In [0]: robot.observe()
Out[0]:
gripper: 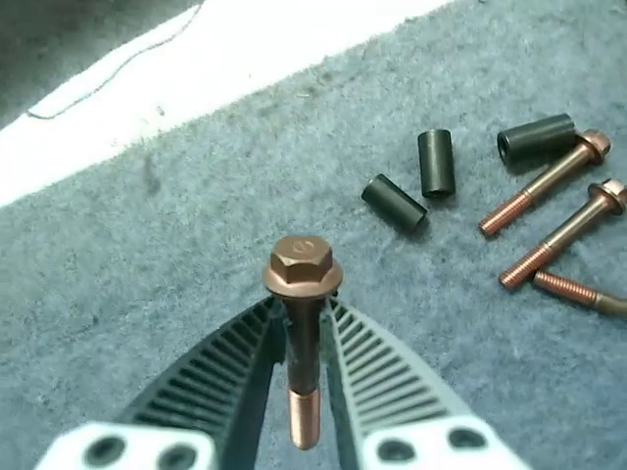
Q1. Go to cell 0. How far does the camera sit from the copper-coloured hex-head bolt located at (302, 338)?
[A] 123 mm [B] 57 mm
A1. A

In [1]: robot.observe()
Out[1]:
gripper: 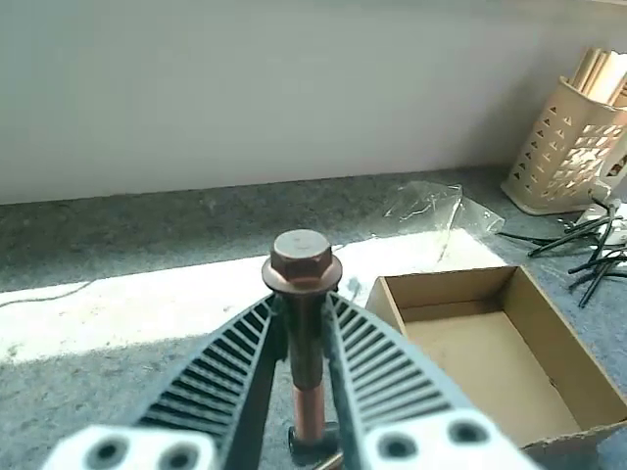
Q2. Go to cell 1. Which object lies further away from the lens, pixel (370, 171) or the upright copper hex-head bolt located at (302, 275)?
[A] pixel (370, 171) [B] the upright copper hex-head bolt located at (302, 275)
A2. A

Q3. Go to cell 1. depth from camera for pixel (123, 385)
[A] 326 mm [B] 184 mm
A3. A

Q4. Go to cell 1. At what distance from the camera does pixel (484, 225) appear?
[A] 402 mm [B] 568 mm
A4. B

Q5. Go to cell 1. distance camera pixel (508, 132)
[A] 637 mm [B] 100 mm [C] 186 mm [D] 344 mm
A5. A

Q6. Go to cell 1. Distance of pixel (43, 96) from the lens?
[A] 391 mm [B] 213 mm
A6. A

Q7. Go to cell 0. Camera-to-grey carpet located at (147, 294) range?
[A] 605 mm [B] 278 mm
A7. B

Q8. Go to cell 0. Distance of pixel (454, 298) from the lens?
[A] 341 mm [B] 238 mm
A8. B

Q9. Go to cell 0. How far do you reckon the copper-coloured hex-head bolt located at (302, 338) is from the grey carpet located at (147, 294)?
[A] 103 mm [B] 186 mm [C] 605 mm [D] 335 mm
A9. B

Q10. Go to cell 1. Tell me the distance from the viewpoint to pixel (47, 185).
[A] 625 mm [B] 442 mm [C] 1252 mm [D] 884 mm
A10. B

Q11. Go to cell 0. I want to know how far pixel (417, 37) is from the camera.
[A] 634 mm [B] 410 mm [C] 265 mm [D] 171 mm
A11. C

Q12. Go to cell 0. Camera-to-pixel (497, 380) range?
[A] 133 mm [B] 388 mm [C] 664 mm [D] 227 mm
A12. D

